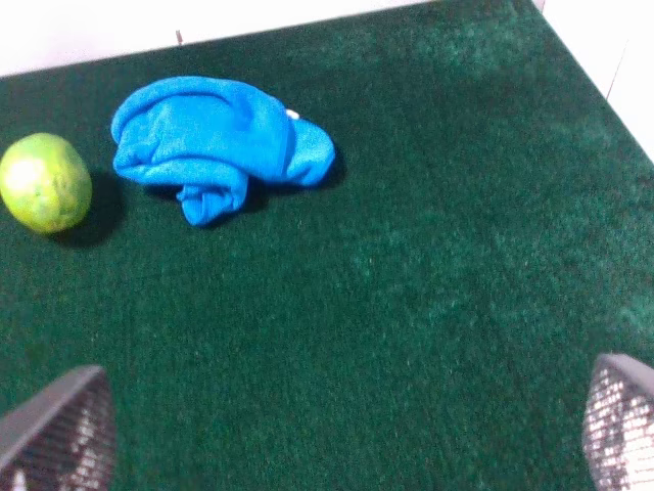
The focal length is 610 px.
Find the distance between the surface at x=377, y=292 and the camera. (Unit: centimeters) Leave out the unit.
44.5
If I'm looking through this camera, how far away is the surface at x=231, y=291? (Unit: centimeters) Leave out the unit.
45.4
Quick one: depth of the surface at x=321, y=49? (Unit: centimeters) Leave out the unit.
62.2
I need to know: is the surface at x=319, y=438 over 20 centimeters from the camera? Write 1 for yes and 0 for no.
1
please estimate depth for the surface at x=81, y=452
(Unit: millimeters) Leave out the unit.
99
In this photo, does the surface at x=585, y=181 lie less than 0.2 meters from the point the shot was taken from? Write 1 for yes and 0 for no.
0
